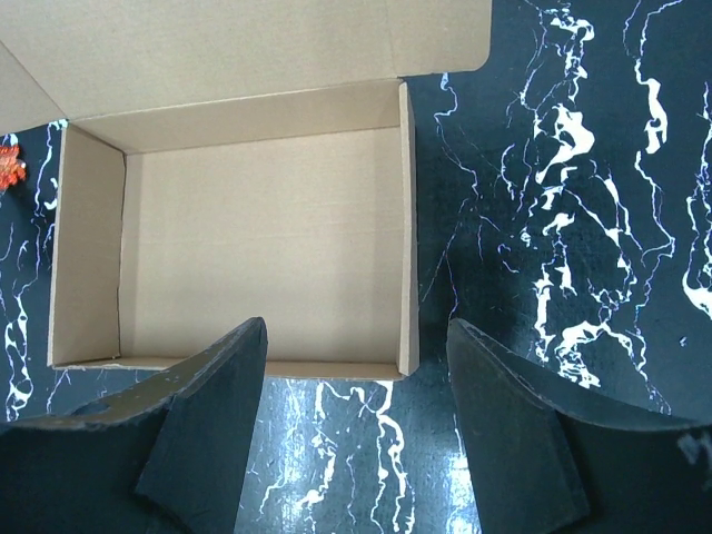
**Which side of the photo is the box at pixel x=238, y=161 not on, right or left?**
Right

**Counting everything to the gripper's right as seen by the camera, is the small orange-red scrap at pixel x=13, y=172 one of the things counted?**
No

**If the camera panned left, would the box at pixel x=238, y=161's distance from the centre of the view grow?**
No

